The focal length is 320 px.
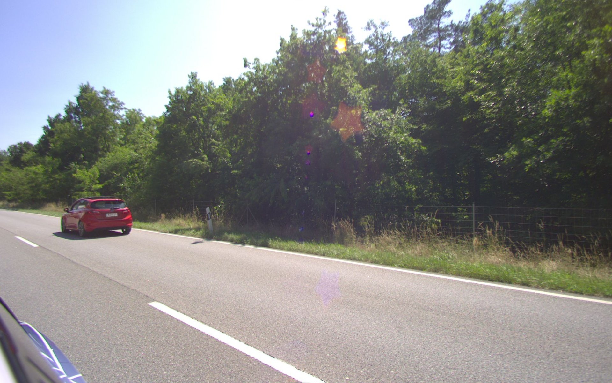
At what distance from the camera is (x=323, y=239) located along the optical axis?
9.95 m

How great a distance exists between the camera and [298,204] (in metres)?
13.3

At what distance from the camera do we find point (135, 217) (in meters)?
10.8

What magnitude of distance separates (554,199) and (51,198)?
52.4 meters

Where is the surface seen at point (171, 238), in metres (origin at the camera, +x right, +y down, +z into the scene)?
(-4.64, 1.66, 11.35)

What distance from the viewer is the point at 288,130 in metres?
14.7

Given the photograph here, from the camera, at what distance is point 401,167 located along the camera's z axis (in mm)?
14431

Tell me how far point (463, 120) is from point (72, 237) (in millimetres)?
16931

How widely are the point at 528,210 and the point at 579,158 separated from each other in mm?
3972

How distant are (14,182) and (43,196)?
22.4m

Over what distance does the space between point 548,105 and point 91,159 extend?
176 ft

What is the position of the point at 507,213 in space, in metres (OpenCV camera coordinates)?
(8.69, 0.95, 13.38)

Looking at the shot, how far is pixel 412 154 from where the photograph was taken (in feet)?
47.8

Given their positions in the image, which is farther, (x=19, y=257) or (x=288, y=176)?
(x=288, y=176)

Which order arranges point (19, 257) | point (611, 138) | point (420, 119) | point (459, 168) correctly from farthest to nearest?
point (420, 119), point (459, 168), point (611, 138), point (19, 257)

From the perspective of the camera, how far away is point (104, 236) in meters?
10.2

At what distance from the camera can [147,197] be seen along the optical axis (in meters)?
22.4

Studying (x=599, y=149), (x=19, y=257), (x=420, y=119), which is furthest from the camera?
(x=420, y=119)

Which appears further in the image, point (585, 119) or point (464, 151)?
point (464, 151)

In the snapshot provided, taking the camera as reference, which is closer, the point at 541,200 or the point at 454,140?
the point at 541,200

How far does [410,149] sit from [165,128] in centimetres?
1809

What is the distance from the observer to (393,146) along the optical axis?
13.5 meters

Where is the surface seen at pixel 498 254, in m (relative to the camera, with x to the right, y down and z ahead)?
(4.62, 1.46, 7.46)
